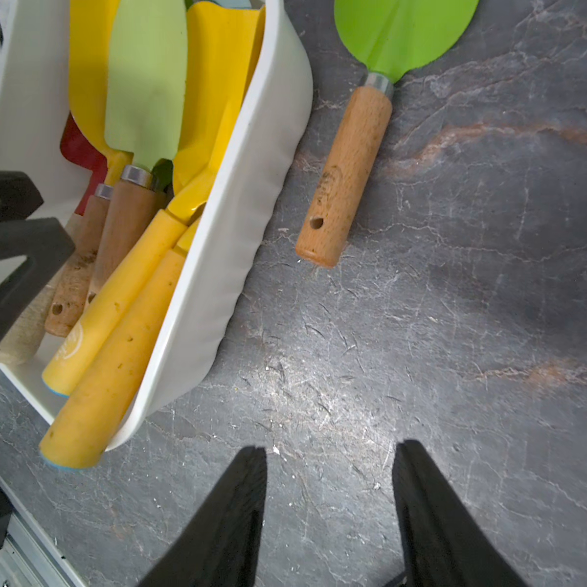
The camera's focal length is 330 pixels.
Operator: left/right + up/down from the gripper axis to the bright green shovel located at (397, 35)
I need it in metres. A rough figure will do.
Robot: right by 0.03 metres / up by 0.12 metres
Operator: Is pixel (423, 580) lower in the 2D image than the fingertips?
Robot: yes
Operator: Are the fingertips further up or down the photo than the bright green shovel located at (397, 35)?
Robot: down
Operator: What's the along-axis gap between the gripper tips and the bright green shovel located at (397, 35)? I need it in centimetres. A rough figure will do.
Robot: about 13 centimetres
